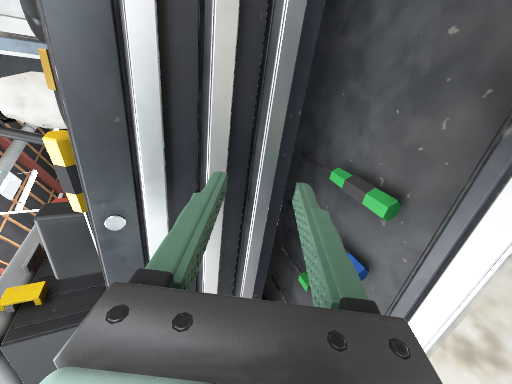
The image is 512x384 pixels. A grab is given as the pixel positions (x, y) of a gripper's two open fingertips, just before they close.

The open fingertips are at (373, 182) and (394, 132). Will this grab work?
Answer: No

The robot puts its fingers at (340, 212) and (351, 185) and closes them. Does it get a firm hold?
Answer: No

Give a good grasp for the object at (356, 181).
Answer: [[357, 203], [372, 173]]

